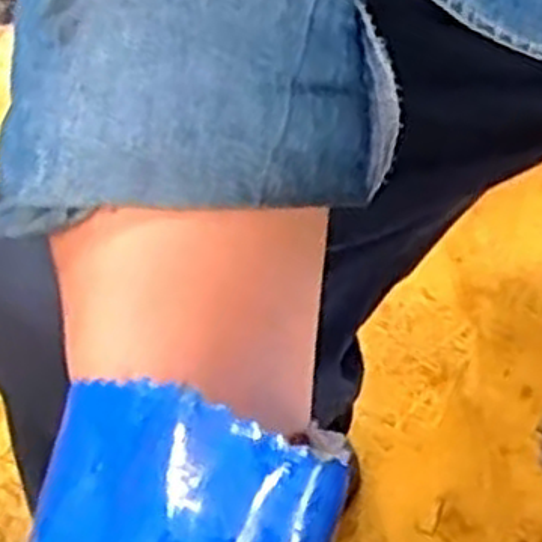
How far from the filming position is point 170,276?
268 millimetres

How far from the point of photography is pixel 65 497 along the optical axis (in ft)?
0.823

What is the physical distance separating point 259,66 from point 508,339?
0.542 m

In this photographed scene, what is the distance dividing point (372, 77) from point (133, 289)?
108mm

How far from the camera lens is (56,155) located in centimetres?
28.2

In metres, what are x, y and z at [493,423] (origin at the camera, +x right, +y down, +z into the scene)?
(0.167, 0.114, 0.758)

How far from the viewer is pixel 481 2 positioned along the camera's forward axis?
27.9 cm

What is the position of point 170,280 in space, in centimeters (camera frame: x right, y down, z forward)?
(-2.6, 0.2, 26.7)

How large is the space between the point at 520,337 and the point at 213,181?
548mm

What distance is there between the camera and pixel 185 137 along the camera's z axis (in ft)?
0.906

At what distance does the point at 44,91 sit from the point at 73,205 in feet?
0.118

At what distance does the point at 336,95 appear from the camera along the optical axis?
0.301 meters

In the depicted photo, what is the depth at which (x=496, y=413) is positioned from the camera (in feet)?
2.497

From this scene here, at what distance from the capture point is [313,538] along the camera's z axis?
0.673ft

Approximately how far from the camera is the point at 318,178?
0.298 metres

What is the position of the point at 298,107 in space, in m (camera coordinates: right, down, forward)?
(0.008, -0.047, 0.289)
